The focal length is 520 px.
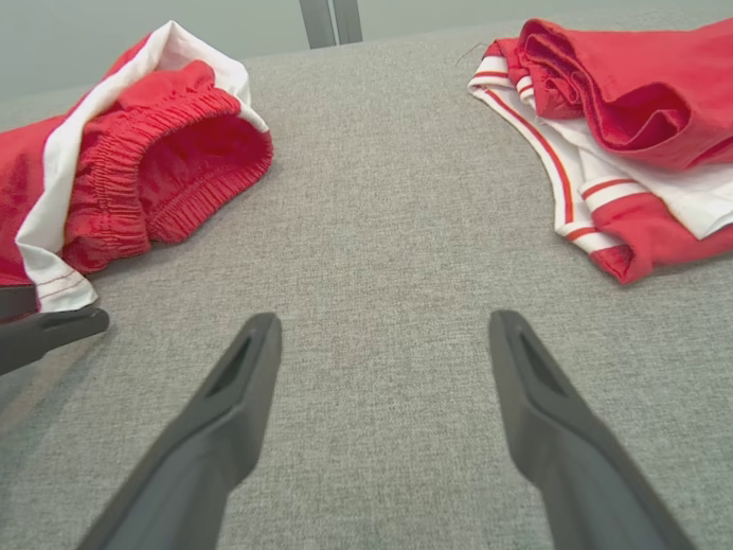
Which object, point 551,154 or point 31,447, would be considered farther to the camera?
point 551,154

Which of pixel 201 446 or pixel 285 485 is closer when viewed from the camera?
pixel 201 446

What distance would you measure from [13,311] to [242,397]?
7.97 inches

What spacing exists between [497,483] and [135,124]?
8.06 inches

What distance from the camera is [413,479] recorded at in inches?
6.77

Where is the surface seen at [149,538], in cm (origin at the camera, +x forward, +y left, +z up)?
(6.1, 2.6, -3.2)

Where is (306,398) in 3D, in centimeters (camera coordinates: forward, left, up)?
(19.4, 2.2, -4.6)

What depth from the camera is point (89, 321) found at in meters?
0.213

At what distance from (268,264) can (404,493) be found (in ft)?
0.387

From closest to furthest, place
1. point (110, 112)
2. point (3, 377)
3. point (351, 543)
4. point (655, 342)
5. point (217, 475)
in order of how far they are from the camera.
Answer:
point (217, 475), point (351, 543), point (655, 342), point (3, 377), point (110, 112)

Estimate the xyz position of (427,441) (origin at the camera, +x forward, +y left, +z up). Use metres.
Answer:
(0.179, -0.021, -0.057)

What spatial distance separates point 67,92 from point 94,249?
0.282m

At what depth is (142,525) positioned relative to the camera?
0.205 ft

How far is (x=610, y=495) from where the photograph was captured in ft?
0.228

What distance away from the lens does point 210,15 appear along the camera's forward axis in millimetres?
695

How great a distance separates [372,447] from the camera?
7.08 inches

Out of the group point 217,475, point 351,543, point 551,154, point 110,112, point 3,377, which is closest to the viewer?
point 217,475

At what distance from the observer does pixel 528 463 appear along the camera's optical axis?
0.086 meters

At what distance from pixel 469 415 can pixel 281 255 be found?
0.369 ft

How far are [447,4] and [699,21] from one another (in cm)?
38.6

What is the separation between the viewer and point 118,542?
6.0 cm

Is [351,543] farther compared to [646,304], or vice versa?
[646,304]

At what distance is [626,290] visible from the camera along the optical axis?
0.207m
